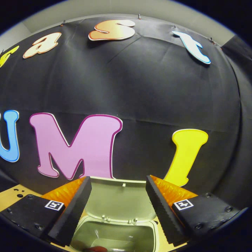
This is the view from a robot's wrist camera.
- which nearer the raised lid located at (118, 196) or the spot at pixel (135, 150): The raised lid located at (118, 196)
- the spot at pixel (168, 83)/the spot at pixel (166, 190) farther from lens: The spot at pixel (168, 83)
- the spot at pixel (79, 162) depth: 33.9 cm
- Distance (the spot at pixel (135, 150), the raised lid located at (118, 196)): 18.2 cm
